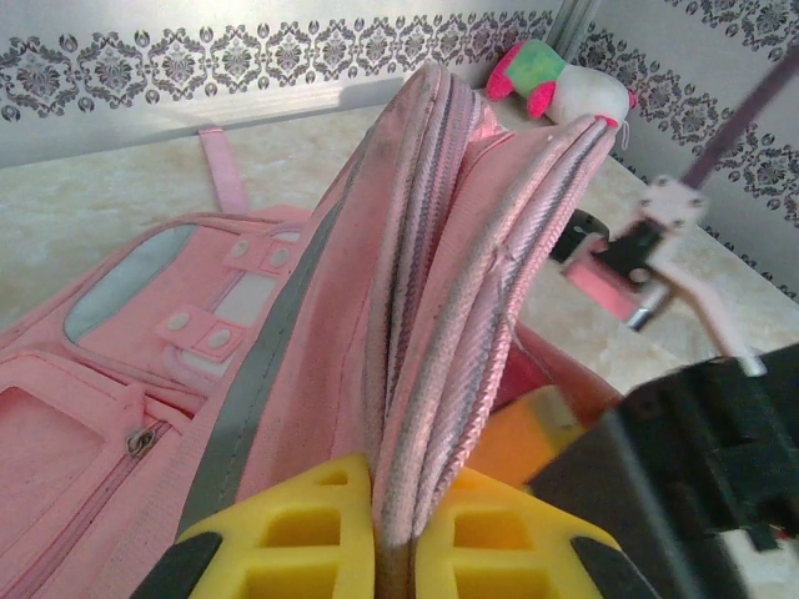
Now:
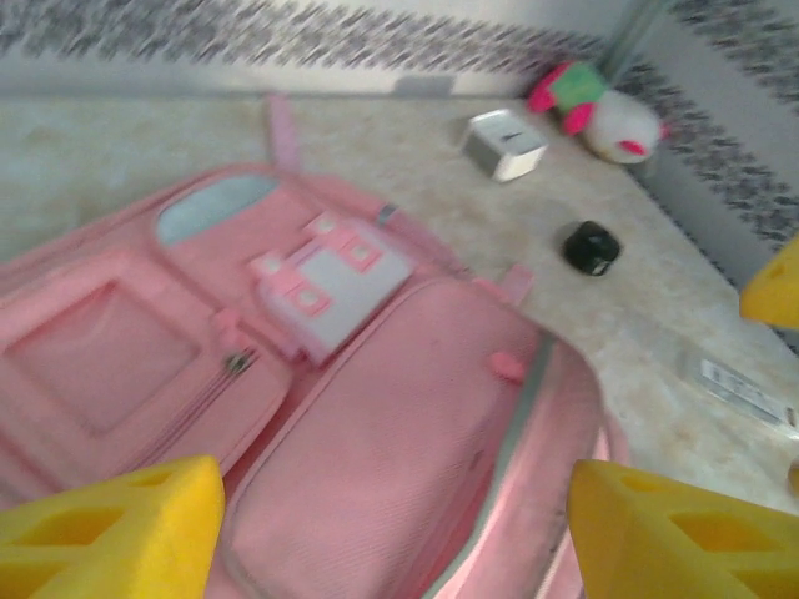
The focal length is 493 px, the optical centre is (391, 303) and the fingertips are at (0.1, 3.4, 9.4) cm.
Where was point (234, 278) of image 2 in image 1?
[143, 349]
